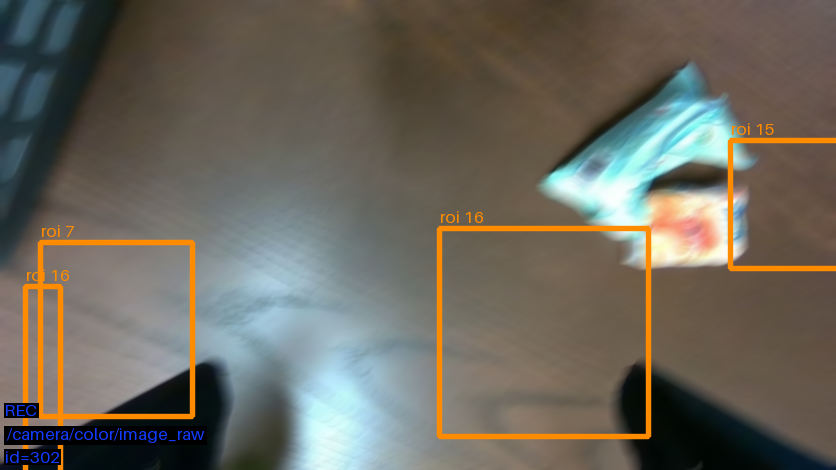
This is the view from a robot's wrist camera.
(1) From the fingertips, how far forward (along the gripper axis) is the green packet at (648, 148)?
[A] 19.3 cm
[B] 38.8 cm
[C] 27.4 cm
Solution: [A] 19.3 cm
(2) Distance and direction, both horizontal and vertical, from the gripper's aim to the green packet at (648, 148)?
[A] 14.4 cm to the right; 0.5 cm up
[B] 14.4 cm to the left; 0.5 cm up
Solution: [A] 14.4 cm to the right; 0.5 cm up
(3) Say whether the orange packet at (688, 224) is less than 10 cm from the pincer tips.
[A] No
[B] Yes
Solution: [A] No
